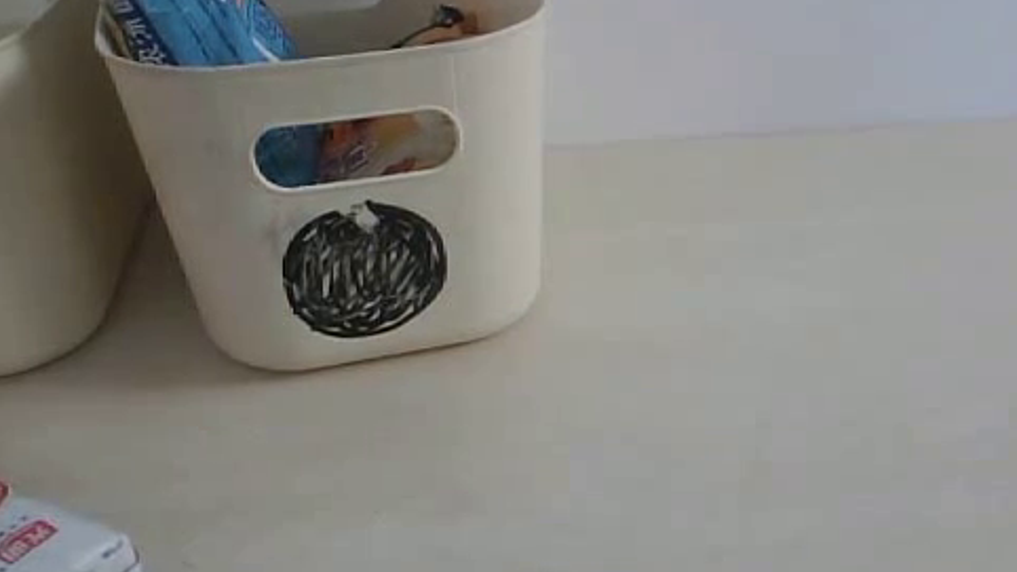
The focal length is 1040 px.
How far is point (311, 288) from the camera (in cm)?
43.6
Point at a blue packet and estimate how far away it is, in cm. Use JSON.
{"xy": [184, 9], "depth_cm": 41.9}
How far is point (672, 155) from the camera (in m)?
0.652
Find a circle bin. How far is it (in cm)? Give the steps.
Position in the image: (431, 252)
Opposite edges: (140, 144), (541, 144)
Apparent size = 541 - 140 = 401 px
Physical size ≈ 15.7 cm
Distance from the camera = focal length × physical size / apparent size = 1040 × 15.7 / 401 = 40.7 cm
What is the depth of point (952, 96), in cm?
66.8
